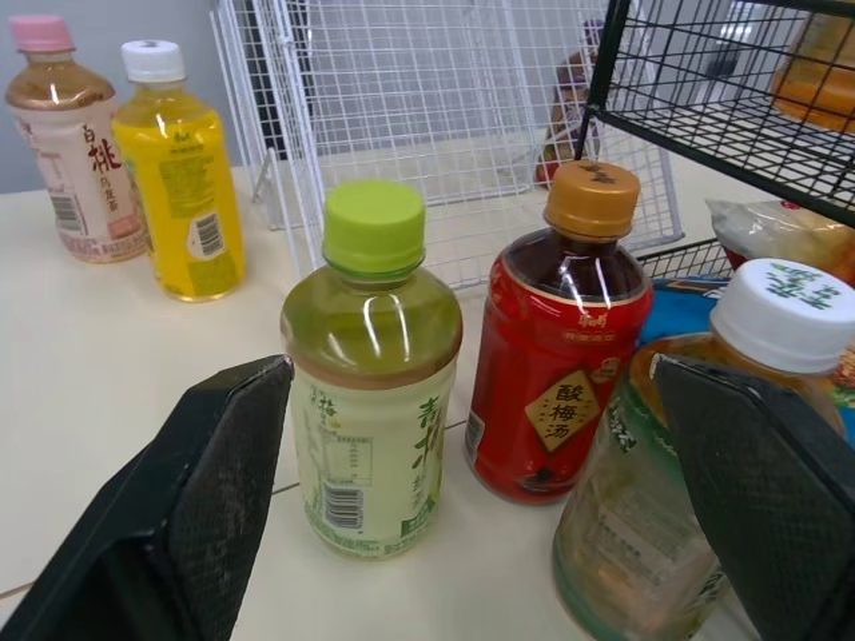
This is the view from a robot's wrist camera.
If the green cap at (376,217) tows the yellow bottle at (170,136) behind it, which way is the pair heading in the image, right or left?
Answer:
right
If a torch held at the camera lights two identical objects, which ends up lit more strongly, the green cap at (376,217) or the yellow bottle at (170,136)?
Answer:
the green cap
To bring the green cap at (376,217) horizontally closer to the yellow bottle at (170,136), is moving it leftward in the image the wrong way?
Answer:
no
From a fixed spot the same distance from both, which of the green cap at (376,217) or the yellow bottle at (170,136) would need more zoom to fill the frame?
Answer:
the green cap
